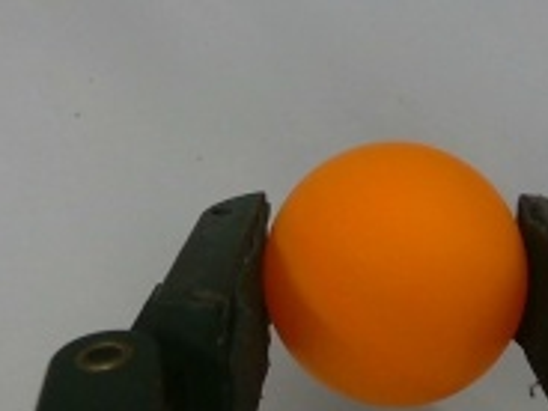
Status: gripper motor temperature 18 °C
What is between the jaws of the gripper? An orange ball
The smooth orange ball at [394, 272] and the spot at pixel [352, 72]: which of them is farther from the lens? spot at pixel [352, 72]
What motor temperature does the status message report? The gripper motor temperature is 18 °C.
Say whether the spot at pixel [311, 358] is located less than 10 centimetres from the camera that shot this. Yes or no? yes
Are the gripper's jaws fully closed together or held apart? Held apart
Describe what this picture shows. A smooth orange ball sits between the dark jaws of a gripper, against a plain pale grey surface.
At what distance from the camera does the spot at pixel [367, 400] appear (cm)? 8.5
